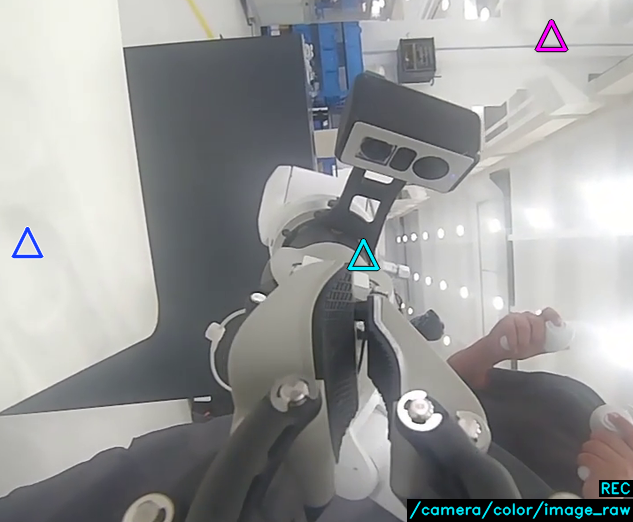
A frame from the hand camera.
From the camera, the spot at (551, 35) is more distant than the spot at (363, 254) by 198.7 in.
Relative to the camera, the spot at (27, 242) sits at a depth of 15.7 in.
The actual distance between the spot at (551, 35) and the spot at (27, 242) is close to 259.7 in.
